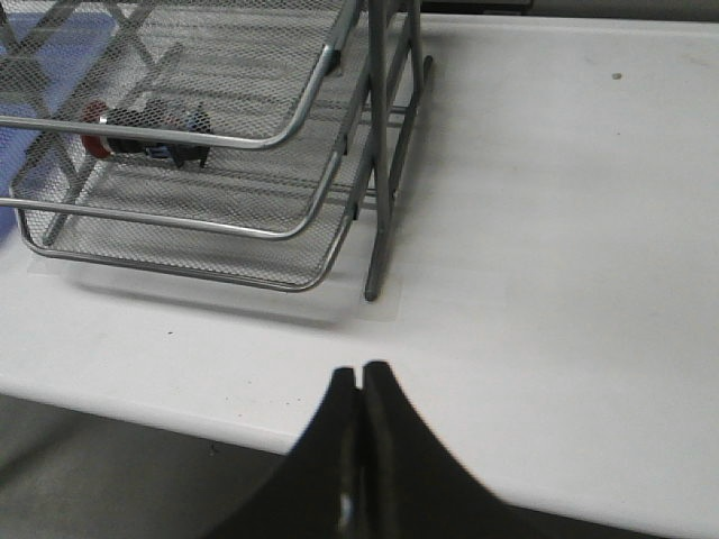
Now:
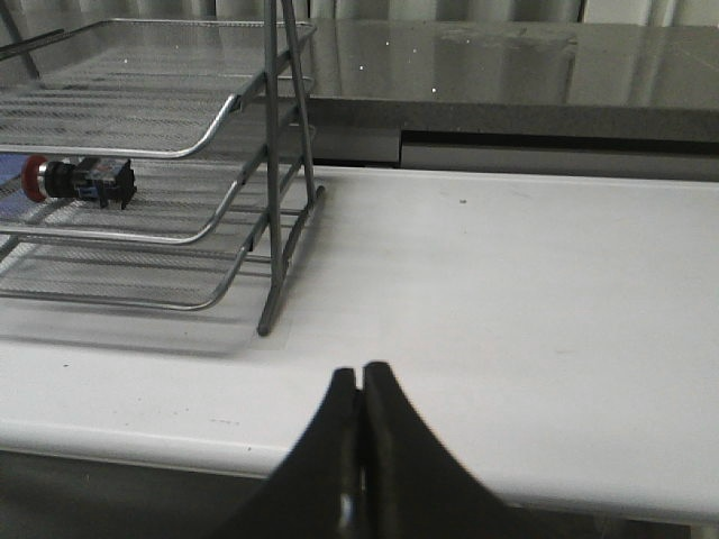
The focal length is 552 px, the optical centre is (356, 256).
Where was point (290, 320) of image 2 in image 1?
[400, 277]
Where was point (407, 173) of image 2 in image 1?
[540, 24]
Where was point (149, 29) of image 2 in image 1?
out of view
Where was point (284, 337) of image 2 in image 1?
[395, 303]
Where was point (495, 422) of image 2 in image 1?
[646, 443]
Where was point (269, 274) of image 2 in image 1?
[373, 208]
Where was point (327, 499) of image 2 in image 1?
on the gripper
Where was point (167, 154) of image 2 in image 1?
[250, 143]
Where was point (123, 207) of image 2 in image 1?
[201, 164]
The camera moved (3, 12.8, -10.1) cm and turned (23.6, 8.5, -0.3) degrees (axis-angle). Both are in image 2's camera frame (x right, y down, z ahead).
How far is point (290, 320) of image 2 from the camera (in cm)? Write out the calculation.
Match in image 1: (400, 277)
Lens distortion: small
Without the rotation = (400, 277) rotated by (-23.6, -8.5, 0.3) degrees = (316, 523)
Parallax in y = 523 - 320 = 203 px
Pixels from centre = 523 - 256 = 267 px
Depth = (focal length * move down - pixels from centre * move ahead) / parallax = (552 * 12.8 - 267 * (-10.1)) / 203 = (7065.6 - (-2696.7)) / 203 = 9762.3 / 203 = 48.1 cm
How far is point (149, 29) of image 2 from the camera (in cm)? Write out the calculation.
Match in image 1: out of view, so can't triangulate
Depth by eye ≈ 68.4 cm
